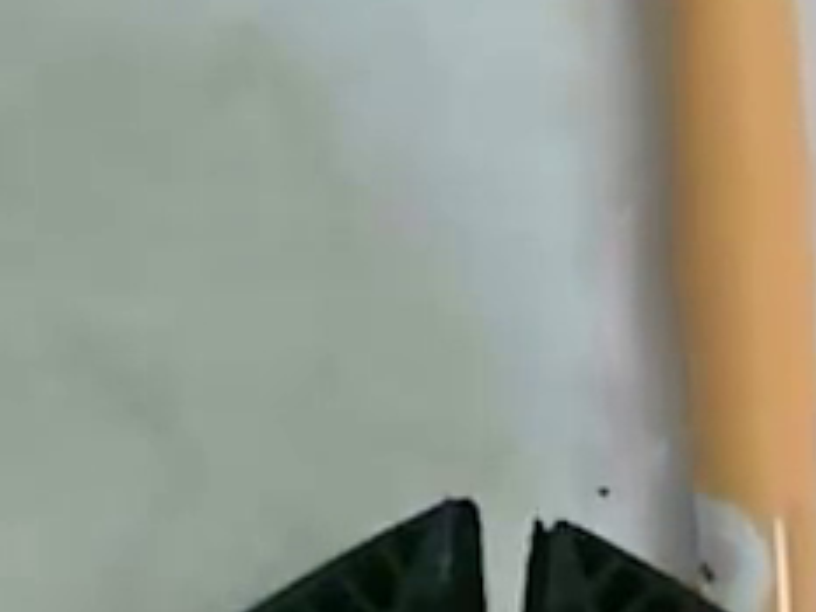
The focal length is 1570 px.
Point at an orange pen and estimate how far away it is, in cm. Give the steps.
Pixel: (733, 124)
Edge pixels: (673, 158), (806, 151)
Apparent size = √((806 - 673)² + (158 - 151)²) = 133 px
Actual size ≈ 1.2 cm
Depth = focal length × actual size / apparent size = 1570 × 1.2 / 133 = 14.2 cm
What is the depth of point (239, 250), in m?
0.145
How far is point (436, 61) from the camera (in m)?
0.143
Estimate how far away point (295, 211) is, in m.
0.145
